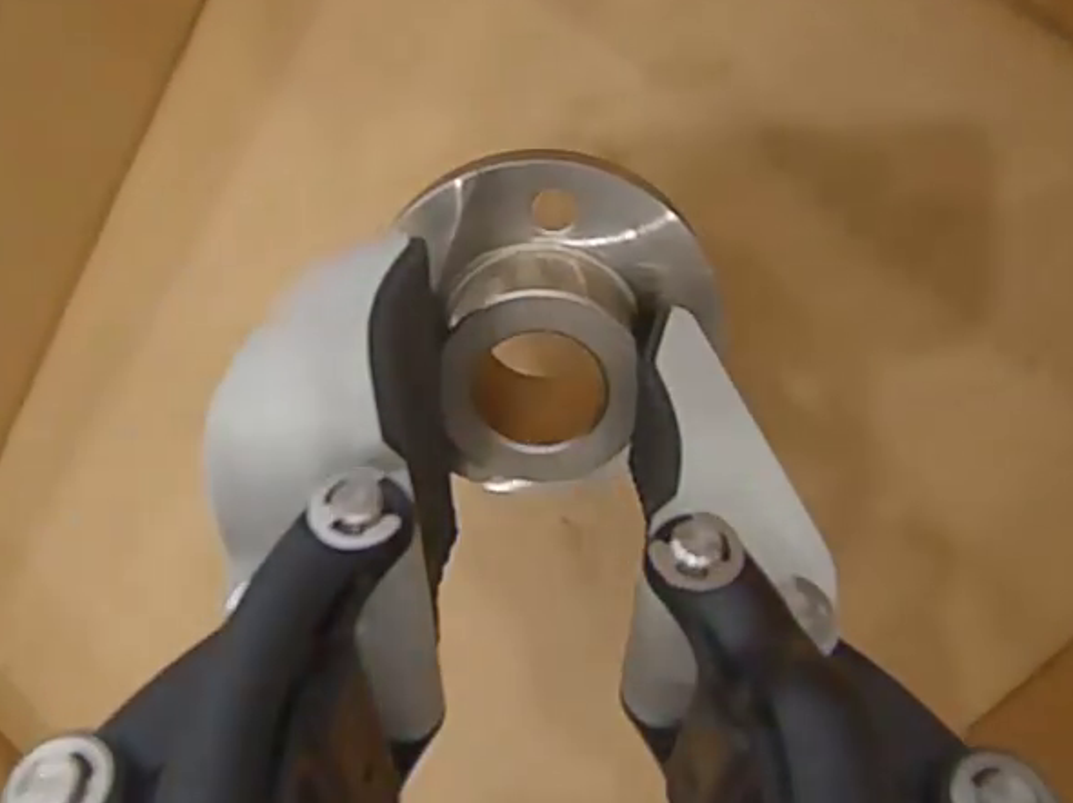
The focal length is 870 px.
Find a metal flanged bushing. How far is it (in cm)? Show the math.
Position in the image: (551, 260)
Edge pixels: (534, 153), (606, 466)
Apparent span = sqrt((606 - 534)**2 + (466 - 153)**2) = 321 px
Physical span ~ 4.6 cm
Distance from the camera = focal length * physical span / apparent span = 870 * 4.6 / 321 = 12.5 cm
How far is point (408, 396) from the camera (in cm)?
10.2
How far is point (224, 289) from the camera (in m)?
0.193
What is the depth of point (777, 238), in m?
0.147
